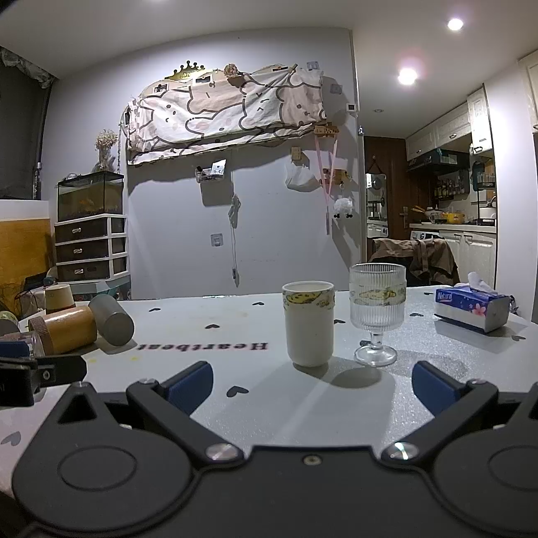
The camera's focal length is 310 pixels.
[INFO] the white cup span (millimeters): 110
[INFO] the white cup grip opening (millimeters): 59
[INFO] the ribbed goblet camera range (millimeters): 356
